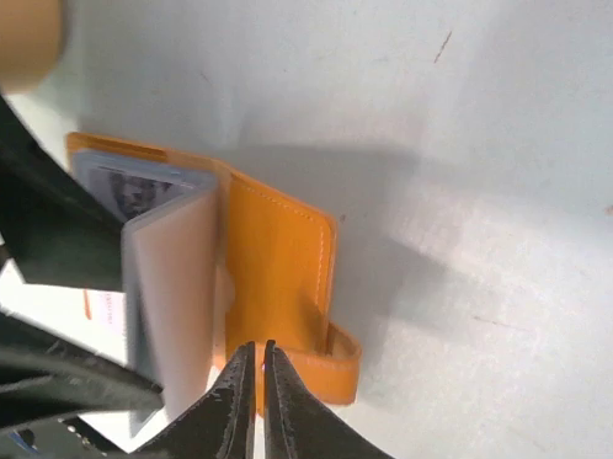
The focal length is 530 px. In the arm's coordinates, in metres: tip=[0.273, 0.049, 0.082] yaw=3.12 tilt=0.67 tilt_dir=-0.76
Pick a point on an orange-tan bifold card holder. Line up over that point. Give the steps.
Orange-tan bifold card holder: at (228, 246)
Spot straight below the gripper: (320, 299)
Offset right in the image ≈ -0.051 m
Offset up in the image ≈ 0.003 m
Image right, in the arm's axes = (cos(yaw), sin(yaw)) = (cos(3.12), sin(3.12)) = (-1.000, 0.022)
Image up, in the arm's axes = (-sin(yaw), cos(yaw)) = (-0.022, -1.000)
Move = offset right · image right + offset up · image up = -0.051 · (-1.000, 0.022) + 0.003 · (-0.022, -1.000) = (0.051, -0.004) m
New position = tip + move = (0.273, 0.049) + (0.051, -0.004) = (0.324, 0.045) m
Length of the move = √(0.051² + (-0.004)²) = 0.051 m
Lined up to begin with (within 0.02 m)? 0.051 ≥ 0.02, so no
